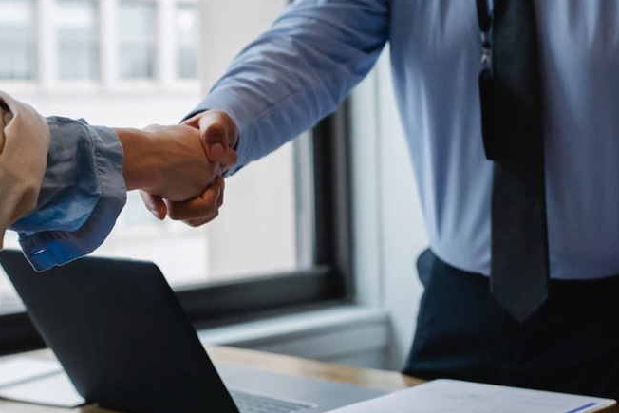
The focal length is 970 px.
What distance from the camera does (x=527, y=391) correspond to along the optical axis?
116cm

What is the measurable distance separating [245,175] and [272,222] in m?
0.17

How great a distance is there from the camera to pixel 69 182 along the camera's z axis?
2.88 feet

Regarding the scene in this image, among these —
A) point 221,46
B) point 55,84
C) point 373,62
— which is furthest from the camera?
point 221,46

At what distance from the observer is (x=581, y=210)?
4.63 ft

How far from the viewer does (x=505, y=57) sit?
1417 mm

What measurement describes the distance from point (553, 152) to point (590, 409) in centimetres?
47

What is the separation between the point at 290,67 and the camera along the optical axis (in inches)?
61.5

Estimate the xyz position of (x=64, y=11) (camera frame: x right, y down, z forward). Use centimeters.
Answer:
(-58, -46, 228)

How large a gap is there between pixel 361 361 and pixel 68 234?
1919 mm

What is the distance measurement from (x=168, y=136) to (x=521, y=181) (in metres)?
0.51

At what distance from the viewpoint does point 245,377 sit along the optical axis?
4.80ft

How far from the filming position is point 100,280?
1142 millimetres

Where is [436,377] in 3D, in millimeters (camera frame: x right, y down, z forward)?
(193, 261, 1482)

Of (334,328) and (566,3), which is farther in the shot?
(334,328)

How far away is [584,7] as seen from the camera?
4.59ft

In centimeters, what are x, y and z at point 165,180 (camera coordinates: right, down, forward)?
(-17, -3, 117)

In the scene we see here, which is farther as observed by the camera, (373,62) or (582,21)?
(373,62)

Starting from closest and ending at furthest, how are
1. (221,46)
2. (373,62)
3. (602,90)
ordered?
(602,90)
(373,62)
(221,46)

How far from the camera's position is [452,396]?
1125mm

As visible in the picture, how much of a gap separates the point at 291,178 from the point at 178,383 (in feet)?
5.75

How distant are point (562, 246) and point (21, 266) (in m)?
0.76

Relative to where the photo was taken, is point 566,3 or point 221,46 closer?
point 566,3
